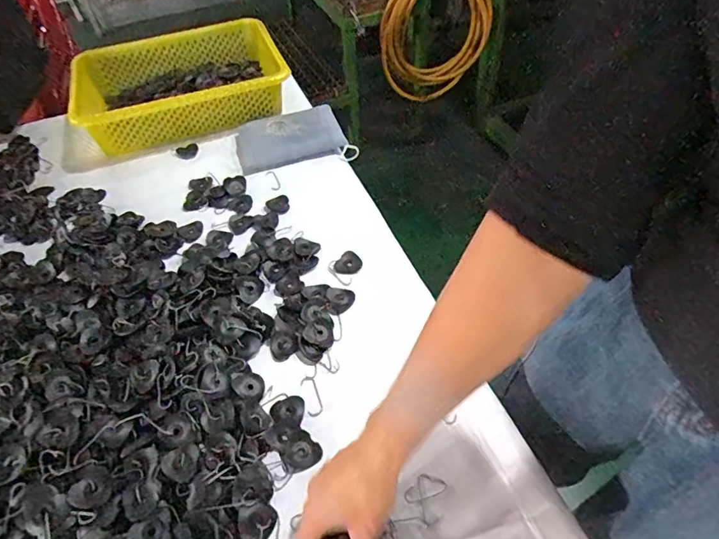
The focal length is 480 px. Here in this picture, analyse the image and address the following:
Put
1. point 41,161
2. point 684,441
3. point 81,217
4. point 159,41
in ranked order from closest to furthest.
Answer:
point 684,441, point 81,217, point 41,161, point 159,41

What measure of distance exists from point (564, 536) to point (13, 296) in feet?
2.128

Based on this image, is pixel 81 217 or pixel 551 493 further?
pixel 81 217

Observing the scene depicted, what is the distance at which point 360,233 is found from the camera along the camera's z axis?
2.164 ft

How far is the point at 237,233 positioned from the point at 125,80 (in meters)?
0.478

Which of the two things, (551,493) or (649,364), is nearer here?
(649,364)

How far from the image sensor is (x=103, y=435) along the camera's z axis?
46.8 centimetres

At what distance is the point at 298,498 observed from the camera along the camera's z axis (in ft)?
1.496

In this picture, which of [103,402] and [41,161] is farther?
[41,161]

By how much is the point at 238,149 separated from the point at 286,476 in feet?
1.705

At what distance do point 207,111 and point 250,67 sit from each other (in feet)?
0.633

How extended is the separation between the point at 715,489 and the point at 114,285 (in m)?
0.606

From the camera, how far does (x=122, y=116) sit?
2.413 feet

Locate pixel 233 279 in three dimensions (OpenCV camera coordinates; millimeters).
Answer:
(-159, 13, 605)

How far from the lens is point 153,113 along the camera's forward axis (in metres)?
0.757

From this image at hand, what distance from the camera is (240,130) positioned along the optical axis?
812 mm

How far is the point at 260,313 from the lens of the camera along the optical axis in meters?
0.580

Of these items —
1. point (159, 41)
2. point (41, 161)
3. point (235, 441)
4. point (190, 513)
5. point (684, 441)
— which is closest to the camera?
point (684, 441)

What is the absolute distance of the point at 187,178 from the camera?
2.486 feet

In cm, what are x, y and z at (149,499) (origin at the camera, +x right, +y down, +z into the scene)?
(-18.7, 20.6, 43.5)

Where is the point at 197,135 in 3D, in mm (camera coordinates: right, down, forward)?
(-280, -232, 825)

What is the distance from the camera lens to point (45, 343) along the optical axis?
537 mm

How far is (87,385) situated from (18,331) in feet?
0.380
